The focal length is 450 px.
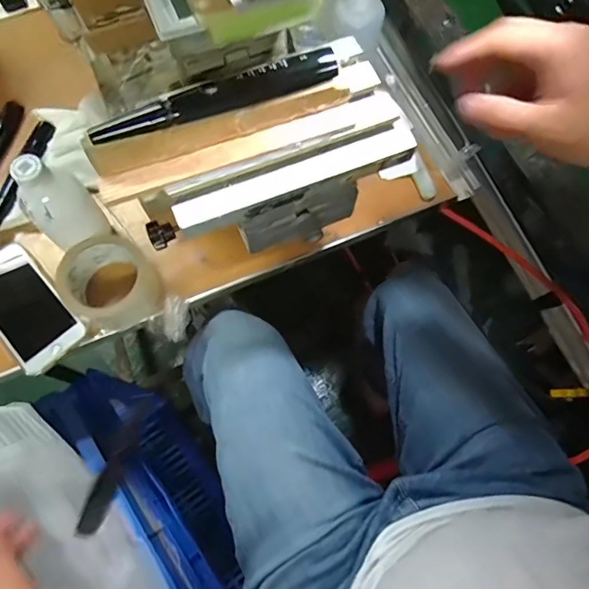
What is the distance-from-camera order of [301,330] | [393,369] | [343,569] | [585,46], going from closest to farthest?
1. [585,46]
2. [343,569]
3. [393,369]
4. [301,330]

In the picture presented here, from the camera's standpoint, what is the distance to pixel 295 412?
1.636 ft

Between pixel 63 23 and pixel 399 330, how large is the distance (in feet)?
1.888

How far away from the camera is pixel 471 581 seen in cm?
30.2

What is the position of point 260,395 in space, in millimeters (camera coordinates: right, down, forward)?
(-36, 110, 492)

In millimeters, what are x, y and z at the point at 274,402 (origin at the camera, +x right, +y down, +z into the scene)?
(-22, 117, 489)

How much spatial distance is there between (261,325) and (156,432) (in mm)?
716

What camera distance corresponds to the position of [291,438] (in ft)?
1.601

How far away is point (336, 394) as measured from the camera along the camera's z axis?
1.160 meters

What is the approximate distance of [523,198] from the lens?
511mm

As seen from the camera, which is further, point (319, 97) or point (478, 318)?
point (478, 318)

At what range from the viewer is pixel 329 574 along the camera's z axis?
45.4 cm

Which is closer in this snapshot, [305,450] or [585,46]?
[585,46]

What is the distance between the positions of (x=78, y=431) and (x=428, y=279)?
519mm

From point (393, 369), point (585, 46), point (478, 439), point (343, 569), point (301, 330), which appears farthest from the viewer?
point (301, 330)

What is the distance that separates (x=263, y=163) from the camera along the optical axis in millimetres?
344

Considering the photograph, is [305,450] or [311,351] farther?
[311,351]

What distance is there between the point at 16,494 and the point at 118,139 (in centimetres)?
34.3

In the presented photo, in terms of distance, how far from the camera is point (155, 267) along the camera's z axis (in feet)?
1.773

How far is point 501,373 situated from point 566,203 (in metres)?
0.234

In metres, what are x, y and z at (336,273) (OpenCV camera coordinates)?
(0.099, -0.050, 1.064)

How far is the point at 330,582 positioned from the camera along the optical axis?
0.452m

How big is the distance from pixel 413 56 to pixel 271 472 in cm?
57.0
